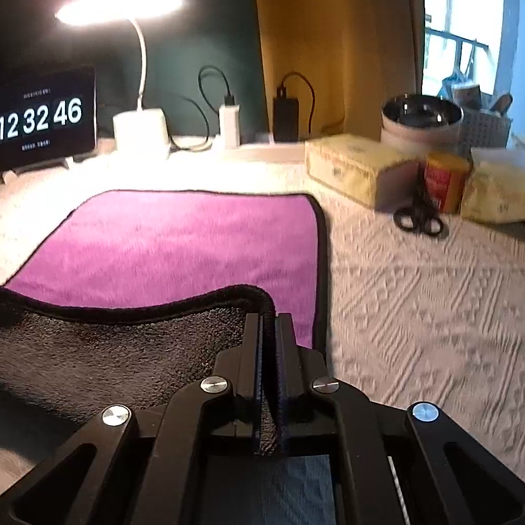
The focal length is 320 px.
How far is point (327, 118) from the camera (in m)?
0.508
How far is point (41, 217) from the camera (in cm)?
34.4
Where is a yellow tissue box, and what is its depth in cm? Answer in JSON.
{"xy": [370, 173], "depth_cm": 33.6}
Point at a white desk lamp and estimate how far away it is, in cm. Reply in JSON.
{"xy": [142, 135], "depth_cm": 47.8}
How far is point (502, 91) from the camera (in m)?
1.601
